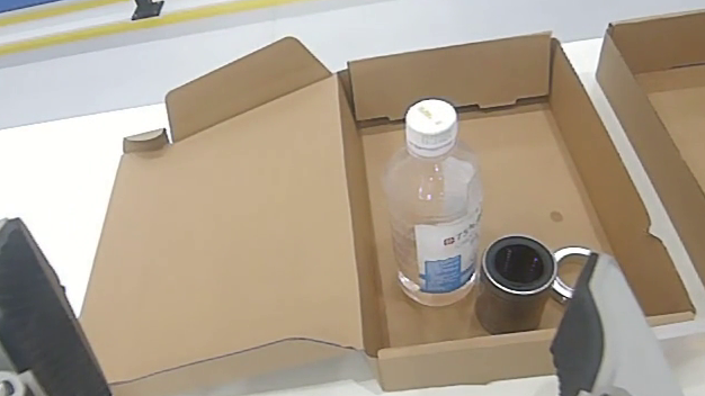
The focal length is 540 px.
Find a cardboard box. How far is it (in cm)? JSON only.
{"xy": [243, 254], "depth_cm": 46.1}
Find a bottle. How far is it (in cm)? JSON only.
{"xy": [434, 180], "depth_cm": 33.9}
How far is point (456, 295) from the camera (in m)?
0.430
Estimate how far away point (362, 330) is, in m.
0.374
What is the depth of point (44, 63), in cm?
242.8
